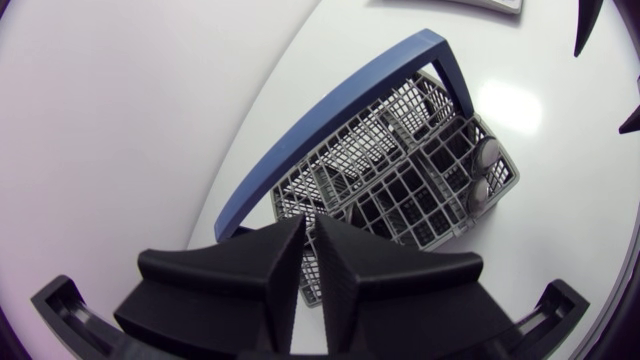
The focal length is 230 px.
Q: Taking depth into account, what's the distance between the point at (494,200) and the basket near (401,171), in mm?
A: 81 millimeters.
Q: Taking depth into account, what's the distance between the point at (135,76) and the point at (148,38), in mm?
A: 99 millimeters.
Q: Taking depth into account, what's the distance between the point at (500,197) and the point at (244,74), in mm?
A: 635 millimeters.
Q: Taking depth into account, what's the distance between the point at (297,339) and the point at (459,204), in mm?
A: 348 millimeters.
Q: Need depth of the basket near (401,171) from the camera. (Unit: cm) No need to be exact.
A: 17 centimeters.
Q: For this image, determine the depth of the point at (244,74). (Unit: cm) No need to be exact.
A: 59 centimeters.
